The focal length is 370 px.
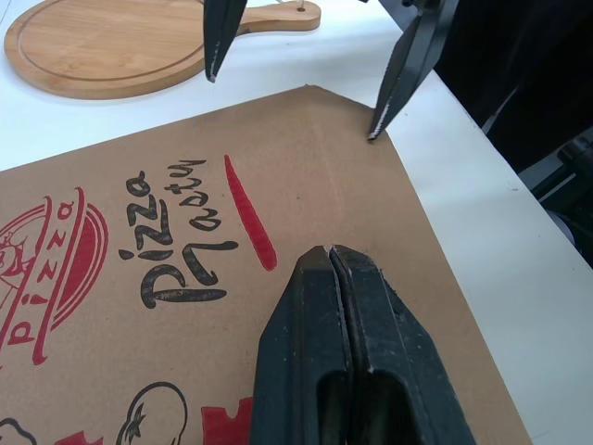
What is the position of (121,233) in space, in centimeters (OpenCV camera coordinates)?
(-6.2, 0.3, 12.8)

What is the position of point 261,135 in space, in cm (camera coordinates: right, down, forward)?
(-1.4, -3.4, 14.0)

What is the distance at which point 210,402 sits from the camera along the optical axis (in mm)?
90

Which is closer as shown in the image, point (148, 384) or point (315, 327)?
point (315, 327)

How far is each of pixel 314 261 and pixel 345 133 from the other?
0.070 metres

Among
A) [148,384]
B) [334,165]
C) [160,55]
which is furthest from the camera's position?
[160,55]

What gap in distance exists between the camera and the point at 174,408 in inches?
3.45

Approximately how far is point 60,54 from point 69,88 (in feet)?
0.149

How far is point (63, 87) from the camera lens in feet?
0.891

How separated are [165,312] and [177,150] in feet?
0.230

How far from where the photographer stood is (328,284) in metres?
0.073

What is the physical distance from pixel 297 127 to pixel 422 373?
10.0 cm

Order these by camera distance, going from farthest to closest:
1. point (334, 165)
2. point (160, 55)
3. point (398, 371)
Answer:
point (160, 55) > point (334, 165) > point (398, 371)

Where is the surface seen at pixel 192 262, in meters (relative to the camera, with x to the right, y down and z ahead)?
(-0.033, 0.012, 0.115)

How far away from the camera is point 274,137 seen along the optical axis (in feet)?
0.454

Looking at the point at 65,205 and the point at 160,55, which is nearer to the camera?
the point at 65,205

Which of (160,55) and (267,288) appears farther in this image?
(160,55)

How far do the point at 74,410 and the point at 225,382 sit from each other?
39mm

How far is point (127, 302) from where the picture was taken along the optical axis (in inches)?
4.33

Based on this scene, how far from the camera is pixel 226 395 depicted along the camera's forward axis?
3.67 inches

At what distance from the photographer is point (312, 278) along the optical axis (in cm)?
7.3

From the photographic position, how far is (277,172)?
0.135 m

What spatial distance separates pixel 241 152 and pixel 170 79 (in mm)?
182
